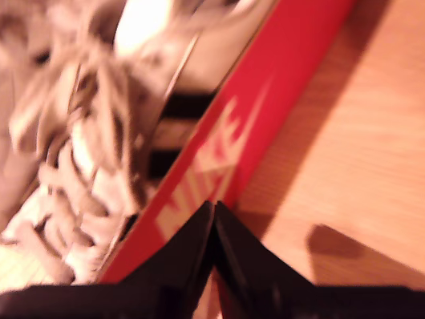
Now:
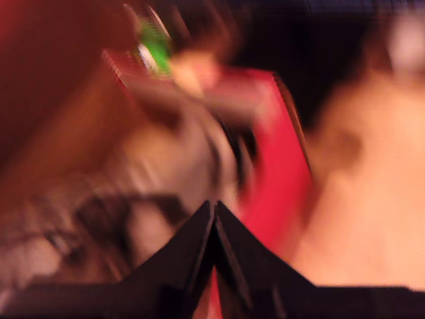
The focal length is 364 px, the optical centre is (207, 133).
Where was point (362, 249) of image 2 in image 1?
out of view
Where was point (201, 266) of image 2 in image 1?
on the gripper
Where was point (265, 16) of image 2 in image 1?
out of view
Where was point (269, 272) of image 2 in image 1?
on the gripper
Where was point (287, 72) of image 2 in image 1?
out of view
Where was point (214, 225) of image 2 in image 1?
on the gripper
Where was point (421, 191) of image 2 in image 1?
out of view
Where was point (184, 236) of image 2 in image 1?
on the gripper
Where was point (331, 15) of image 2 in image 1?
out of view
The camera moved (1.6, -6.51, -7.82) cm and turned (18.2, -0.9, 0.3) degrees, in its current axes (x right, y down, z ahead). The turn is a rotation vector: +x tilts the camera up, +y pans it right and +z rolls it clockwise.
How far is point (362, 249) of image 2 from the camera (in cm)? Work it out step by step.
Match in image 1: out of view, so can't triangulate
Depth: about 29.7 cm
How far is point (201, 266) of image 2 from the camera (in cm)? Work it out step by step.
Match in image 1: it moves with the camera, so can't triangulate
Depth: about 9.4 cm
